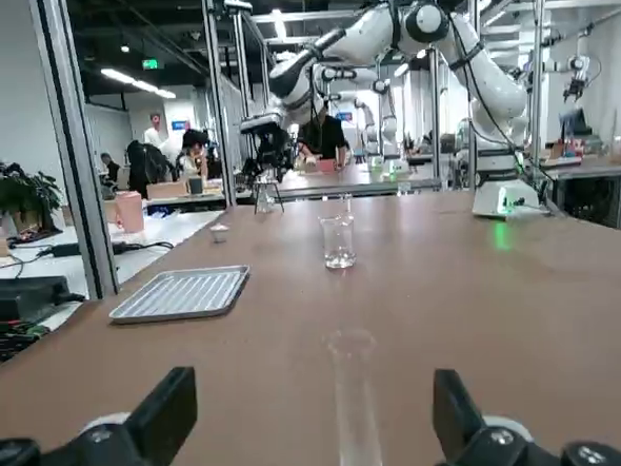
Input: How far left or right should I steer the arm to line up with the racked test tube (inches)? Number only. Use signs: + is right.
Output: 0.7
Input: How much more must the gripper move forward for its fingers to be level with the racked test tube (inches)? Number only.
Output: 9.3
